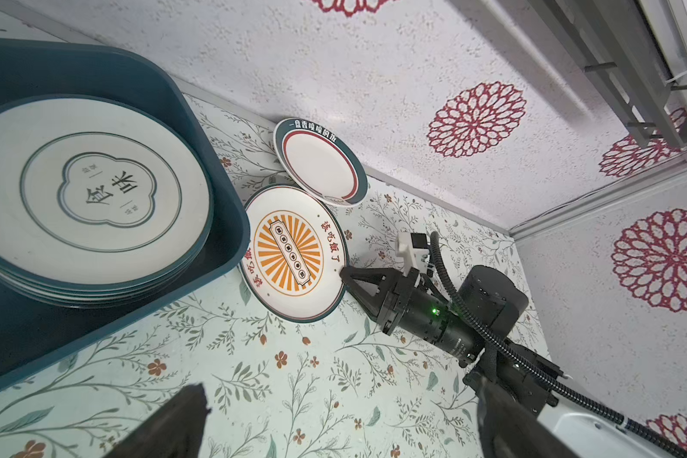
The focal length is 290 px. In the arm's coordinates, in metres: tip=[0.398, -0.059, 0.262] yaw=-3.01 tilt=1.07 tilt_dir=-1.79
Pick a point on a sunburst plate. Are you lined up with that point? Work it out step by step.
Sunburst plate: at (292, 251)
Spot straight below the gripper: (195, 405)
Error right in the image ≈ 0.085 m
Error up in the image ≈ 0.175 m
Image right, in the arm's axes = (cos(yaw), sin(yaw)) = (cos(-3.01), sin(-3.01)) = (-0.991, -0.131)
Image up, in the arm's axes = (-sin(yaw), cos(yaw)) = (0.131, -0.991)
Move = error right × image right + error up × image up = 0.085 × (-0.991, -0.131) + 0.175 × (0.131, -0.991) = (-0.061, -0.185) m
New position = tip + move = (0.398, -0.059) + (-0.061, -0.185) = (0.337, -0.244) m
Length of the move = √((-0.061)² + (-0.185)²) = 0.195 m
Lined up (within 0.02 m)? 0.195 ≥ 0.02, so no
